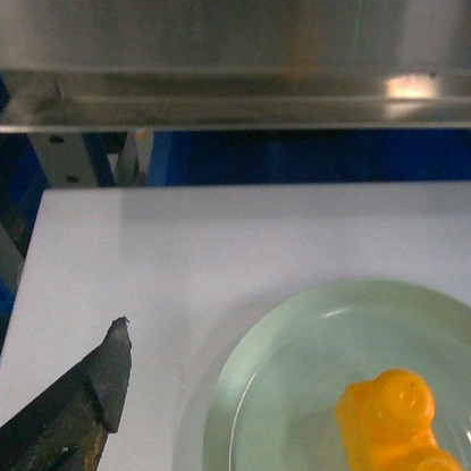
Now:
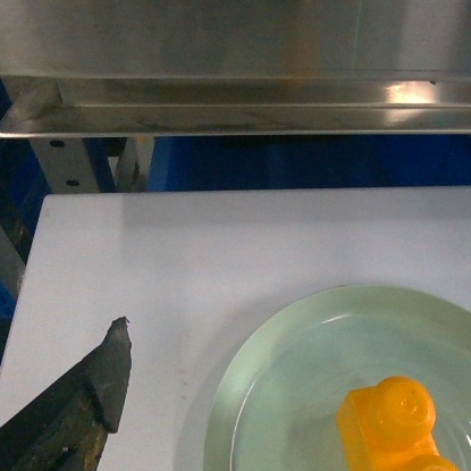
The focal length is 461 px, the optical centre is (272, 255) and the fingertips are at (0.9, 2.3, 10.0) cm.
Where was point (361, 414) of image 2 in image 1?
[360, 408]
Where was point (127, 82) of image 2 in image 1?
[126, 76]
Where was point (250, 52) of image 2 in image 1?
[249, 46]
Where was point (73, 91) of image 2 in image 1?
[71, 85]
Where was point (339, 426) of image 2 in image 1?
[339, 419]
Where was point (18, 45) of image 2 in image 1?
[16, 38]
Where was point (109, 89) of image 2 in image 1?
[108, 83]
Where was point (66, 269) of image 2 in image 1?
[64, 263]
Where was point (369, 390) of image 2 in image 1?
[368, 384]
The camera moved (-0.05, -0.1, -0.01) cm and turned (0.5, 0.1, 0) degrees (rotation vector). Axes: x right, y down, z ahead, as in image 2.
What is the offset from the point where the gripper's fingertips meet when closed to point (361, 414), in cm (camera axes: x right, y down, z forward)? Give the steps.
Match in image 1: (360, 408)
Lens distortion: small
Corrected for the turn = (360, 408) rotated by (-0.5, -0.1, 0) degrees = (359, 412)
Parallax in x = 359 - 361 = -2 px, too small to triangulate
Depth by eye ≈ 18.8 cm
Right of the camera = (x - centre x) * depth / focal length = (361 - 272) * 18.8 / 461 = 3.6 cm
Down from the camera = (y - centre y) * depth / focal length = (414 - 255) * 18.8 / 461 = 6.5 cm
Offset = (right, down, depth) - fingertips = (3.6, 6.5, 18.8) - (0.9, 2.3, 10.0) = (2.7, 4.2, 8.8) cm
Would closing now pinch that exact spot? no
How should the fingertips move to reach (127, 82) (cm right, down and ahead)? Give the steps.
Match in image 1: (126, 76)
Lens distortion: small
Corrected for the turn = (126, 76) rotated by (-0.5, -0.1, 0) degrees = (126, 81)
Parallax in x = 126 - 127 = -1 px, too small to triangulate
Depth by eye ≈ 24.7 cm
Right of the camera = (x - centre x) * depth / focal length = (127 - 272) * 24.7 / 461 = -7.8 cm
Down from the camera = (y - centre y) * depth / focal length = (82 - 255) * 24.7 / 461 = -9.3 cm
Offset = (right, down, depth) - fingertips = (-7.8, -9.3, 24.7) - (0.9, 2.3, 10.0) = (-8.7, -11.6, 14.7) cm
Would closing now pinch that exact spot? no
